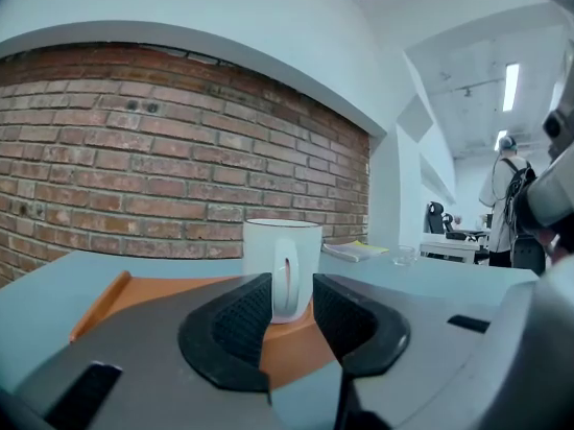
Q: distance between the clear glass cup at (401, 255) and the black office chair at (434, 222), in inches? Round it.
67 in
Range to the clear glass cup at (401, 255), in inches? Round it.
20 in
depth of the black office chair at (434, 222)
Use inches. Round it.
61 in
